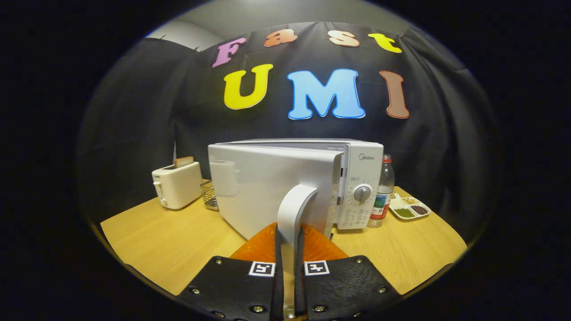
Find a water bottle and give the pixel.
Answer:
(383, 191)

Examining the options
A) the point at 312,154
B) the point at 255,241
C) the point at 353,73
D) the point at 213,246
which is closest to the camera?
the point at 255,241

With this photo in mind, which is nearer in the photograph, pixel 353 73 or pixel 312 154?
pixel 312 154

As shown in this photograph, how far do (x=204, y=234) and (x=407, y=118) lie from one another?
948mm

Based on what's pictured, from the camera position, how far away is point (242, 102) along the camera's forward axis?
67.5 centimetres

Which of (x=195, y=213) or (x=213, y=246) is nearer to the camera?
(x=213, y=246)

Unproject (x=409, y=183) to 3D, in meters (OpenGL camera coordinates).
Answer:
(0.626, -0.103, -0.569)

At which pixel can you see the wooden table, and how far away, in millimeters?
(178, 240), 248 millimeters

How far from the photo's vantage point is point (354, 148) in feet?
0.83

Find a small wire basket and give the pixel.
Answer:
[209, 196]

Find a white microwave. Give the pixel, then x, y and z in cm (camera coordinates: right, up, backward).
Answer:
(357,178), at (13.3, -2.8, -26.8)

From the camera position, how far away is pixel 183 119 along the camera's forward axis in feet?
2.49

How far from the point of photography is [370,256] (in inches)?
8.52

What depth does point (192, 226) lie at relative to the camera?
12.75 inches

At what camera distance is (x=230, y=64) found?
65.5cm

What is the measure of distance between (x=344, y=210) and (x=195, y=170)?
22.56 inches

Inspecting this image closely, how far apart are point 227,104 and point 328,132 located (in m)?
0.57

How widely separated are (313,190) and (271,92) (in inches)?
26.87

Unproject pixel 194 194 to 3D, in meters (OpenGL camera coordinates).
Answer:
(-0.393, -0.134, -0.502)

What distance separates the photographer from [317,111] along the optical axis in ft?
1.94

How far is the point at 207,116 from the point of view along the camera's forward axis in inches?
28.74

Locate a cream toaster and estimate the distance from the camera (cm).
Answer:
(177,183), 40.9 cm
